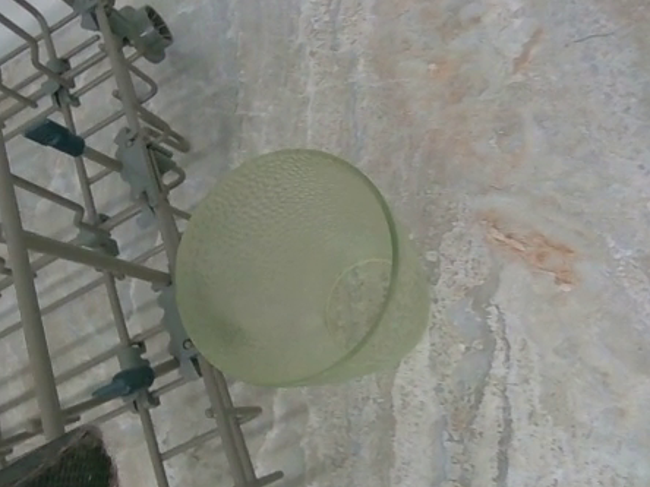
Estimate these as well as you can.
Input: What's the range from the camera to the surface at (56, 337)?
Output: 358 mm
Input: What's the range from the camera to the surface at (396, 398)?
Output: 277 mm
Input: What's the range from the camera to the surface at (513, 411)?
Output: 256 mm
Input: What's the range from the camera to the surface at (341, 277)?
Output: 302 mm
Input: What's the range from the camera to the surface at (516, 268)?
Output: 271 mm
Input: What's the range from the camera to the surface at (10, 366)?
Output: 365 mm
